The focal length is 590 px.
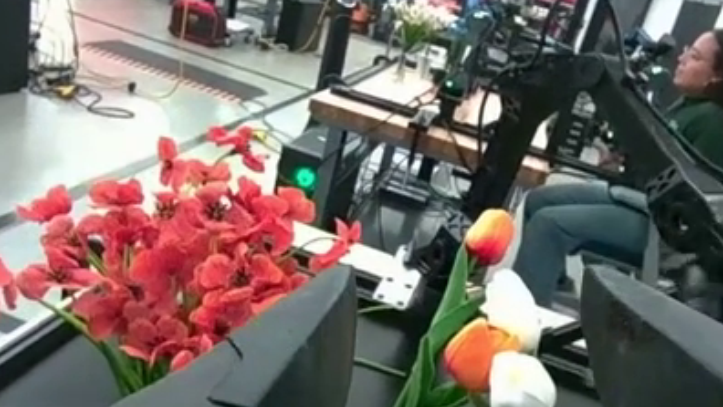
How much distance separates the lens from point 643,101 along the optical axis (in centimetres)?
57.4

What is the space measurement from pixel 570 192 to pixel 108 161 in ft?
7.557

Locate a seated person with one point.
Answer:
(711, 99)

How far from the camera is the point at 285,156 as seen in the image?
2.491 m

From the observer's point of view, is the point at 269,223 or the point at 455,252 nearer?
the point at 269,223

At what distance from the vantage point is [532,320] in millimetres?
307

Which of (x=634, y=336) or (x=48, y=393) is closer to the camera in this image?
(x=634, y=336)

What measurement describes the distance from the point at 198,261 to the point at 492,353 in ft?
0.527

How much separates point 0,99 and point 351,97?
2.491 meters

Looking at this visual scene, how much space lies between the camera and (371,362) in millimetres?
750

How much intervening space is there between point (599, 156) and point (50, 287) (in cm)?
185.2

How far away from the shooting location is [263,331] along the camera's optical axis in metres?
0.078

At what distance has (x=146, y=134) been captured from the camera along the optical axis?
3535 mm

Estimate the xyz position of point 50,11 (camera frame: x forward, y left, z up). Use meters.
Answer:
(4.172, 2.085, 1.295)

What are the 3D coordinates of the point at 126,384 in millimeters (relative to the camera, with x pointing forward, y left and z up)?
(359, 135, -105)

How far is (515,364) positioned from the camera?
281 mm

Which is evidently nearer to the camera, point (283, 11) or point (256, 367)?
point (256, 367)

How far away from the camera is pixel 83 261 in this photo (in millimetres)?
331
